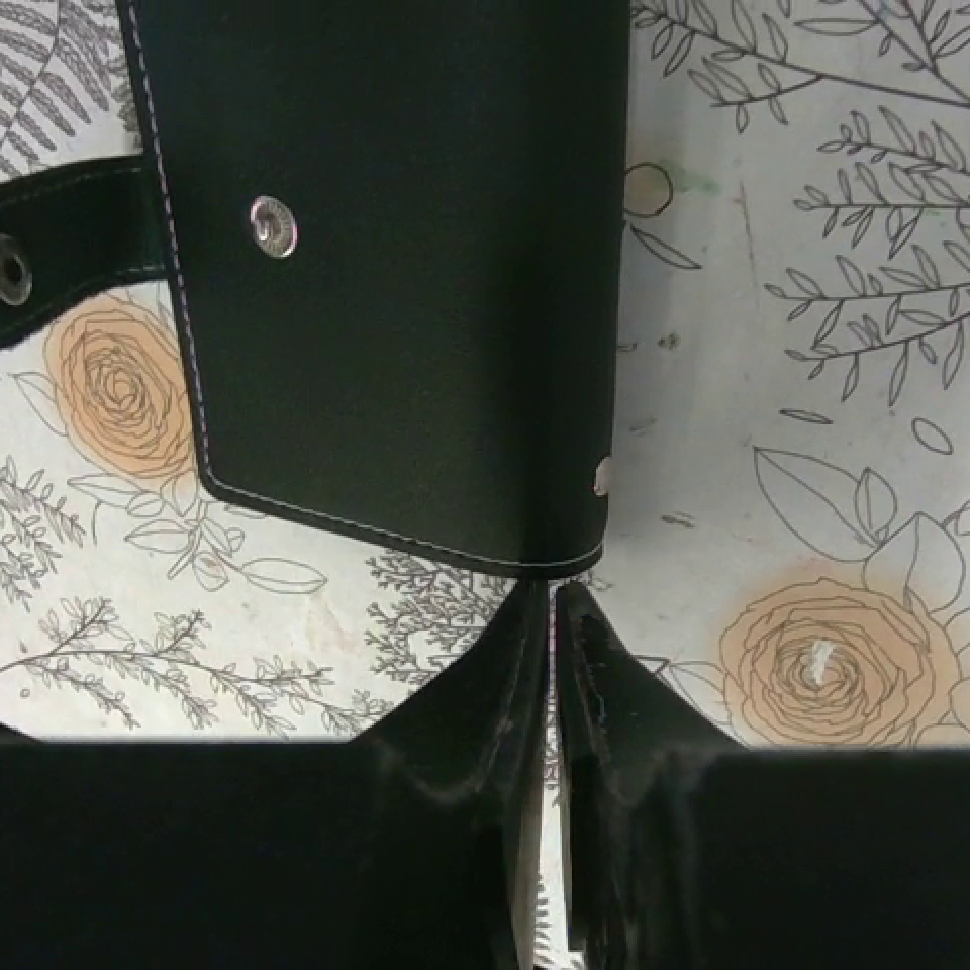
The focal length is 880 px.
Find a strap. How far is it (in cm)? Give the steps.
Pixel: (45, 237)
Opposite edges: (31, 174), (69, 308)
Apparent size = √((69 - 31)² + (308 - 174)²) = 139 px
Actual size ≈ 2.0 cm
Distance = focal length · actual size / apparent size = 880 · 2.0 / 139 = 12.7 cm
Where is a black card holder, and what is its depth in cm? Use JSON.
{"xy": [366, 201], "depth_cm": 12.1}
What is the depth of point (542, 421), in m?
0.130
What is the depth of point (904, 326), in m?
0.127
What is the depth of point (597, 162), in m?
0.117
